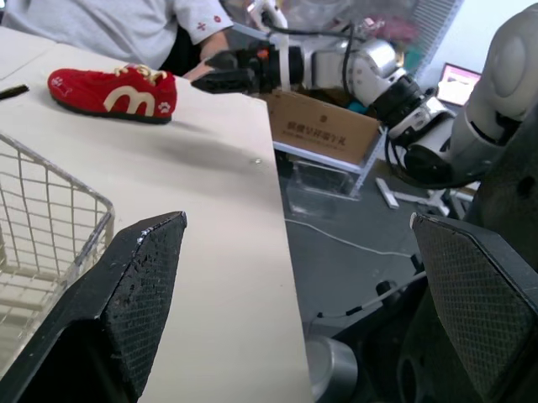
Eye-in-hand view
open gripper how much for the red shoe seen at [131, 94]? 6.1cm
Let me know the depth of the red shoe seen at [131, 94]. 44.5cm
